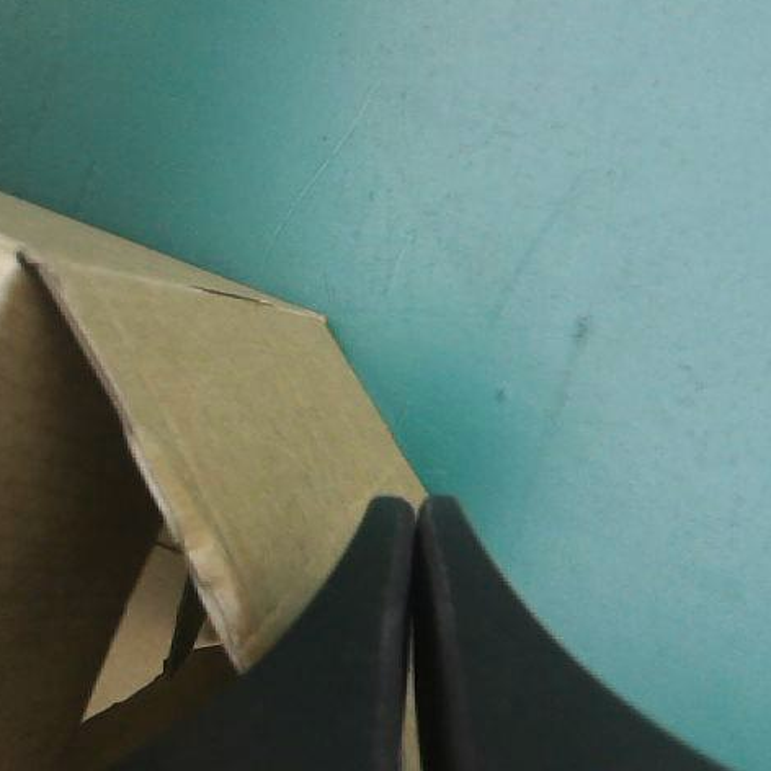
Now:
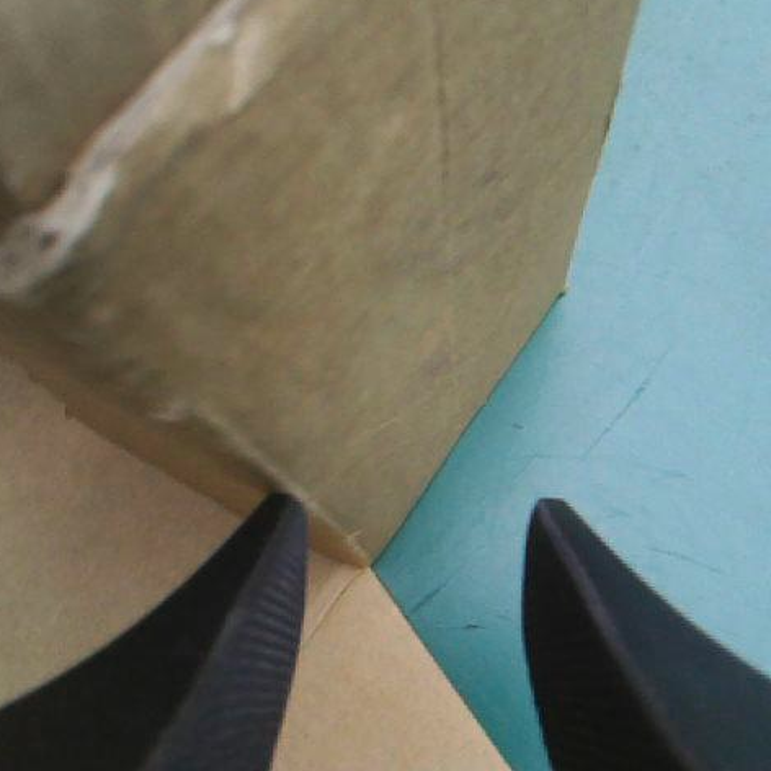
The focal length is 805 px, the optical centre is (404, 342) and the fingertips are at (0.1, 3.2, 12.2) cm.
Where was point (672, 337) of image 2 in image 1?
[420, 366]
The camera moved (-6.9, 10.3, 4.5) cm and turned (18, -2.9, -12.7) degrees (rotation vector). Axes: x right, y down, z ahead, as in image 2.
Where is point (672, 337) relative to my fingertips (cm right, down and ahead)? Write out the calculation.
In image 1: (420, 366)
Lens distortion: small
With the camera's turn undone = (420, 366) rotated by (-18, 2.9, 12.7) degrees = (428, 637)
Shift in y = 637 - 337 = 300 px
Pixels from centre = 637 - 342 = 295 px
Depth = (focal length * move down - pixels from centre * move ahead) / shift = (805 * 10.3 - 295 * 4.5) / 300 = (8291.5 - 1327.5) / 300 = 6964 / 300 = 23.2 cm
Right of the camera = (x - centre x) * depth / focal length = (672 - 404) * 23.2 / 805 = 7.7 cm
Down from the camera = (y - centre y) * depth / focal length = (337 - 342) * 23.2 / 805 = -0.1 cm
From the fingertips = (right, down, depth) - fingertips = (7.7, -0.1, 23.2) - (0.1, 3.2, 12.2) = (7.6, -3.3, 11.0) cm
Between the fingers? no
